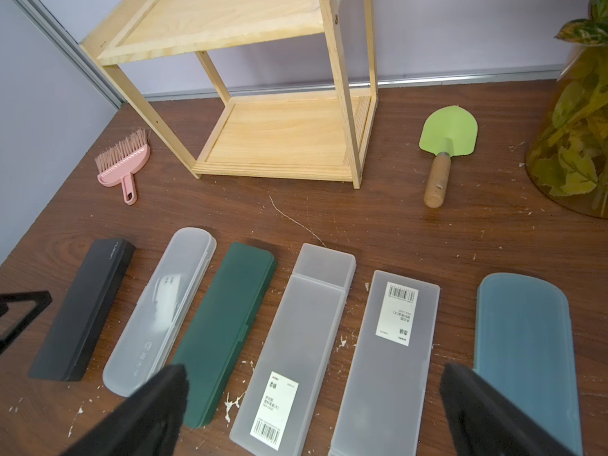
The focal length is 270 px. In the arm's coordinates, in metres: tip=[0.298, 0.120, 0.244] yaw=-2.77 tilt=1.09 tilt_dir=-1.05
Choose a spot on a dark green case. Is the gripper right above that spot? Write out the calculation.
Dark green case: at (210, 347)
Going straight down, the gripper lands at: (365, 412)
Offset right in the picture ≈ -0.179 m
Offset up in the picture ≈ 0.062 m
Picture right, in the arm's axes = (cos(yaw), sin(yaw)) = (cos(-2.77), sin(-2.77)) = (-0.932, -0.363)
Picture up, in the arm's axes = (-sin(yaw), cos(yaw)) = (0.363, -0.932)
Move = offset right × picture right + offset up × picture up = -0.179 × (-0.932, -0.363) + 0.062 × (0.363, -0.932) = (0.189, 0.007) m
Target = tip + move = (0.298, 0.120) + (0.189, 0.007) = (0.487, 0.127) m
Length of the move = √(0.189² + 0.007²) = 0.189 m
Lined up (within 0.02 m)? 0.189 ≥ 0.02, so no
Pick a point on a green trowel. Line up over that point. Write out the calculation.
Green trowel: at (447, 138)
Going straight down, the gripper lands at: (365, 412)
Offset right in the picture ≈ 0.156 m
Offset up in the picture ≈ 0.314 m
Picture right, in the arm's axes = (cos(yaw), sin(yaw)) = (cos(-2.77), sin(-2.77)) = (-0.932, -0.363)
Picture up, in the arm's axes = (-sin(yaw), cos(yaw)) = (0.363, -0.932)
Move = offset right × picture right + offset up × picture up = 0.156 × (-0.932, -0.363) + 0.314 × (0.363, -0.932) = (-0.031, -0.349) m
Target = tip + move = (0.298, 0.120) + (-0.031, -0.349) = (0.267, -0.229) m
Length of the move = √((-0.031)² + (-0.349)²) = 0.350 m
Lined up before the move (within 0.02 m)? 0.350 ≥ 0.02, so no
